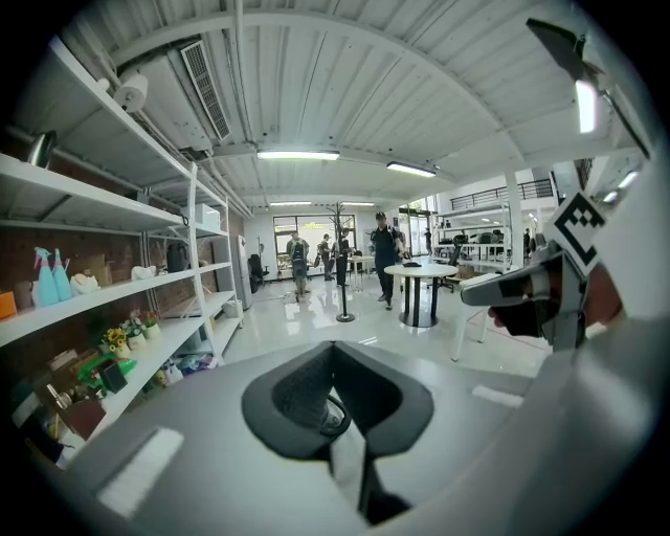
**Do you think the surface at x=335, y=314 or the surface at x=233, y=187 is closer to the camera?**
The surface at x=335, y=314.

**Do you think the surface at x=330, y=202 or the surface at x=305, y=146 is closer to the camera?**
The surface at x=305, y=146.

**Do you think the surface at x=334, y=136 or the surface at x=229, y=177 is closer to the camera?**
The surface at x=334, y=136.

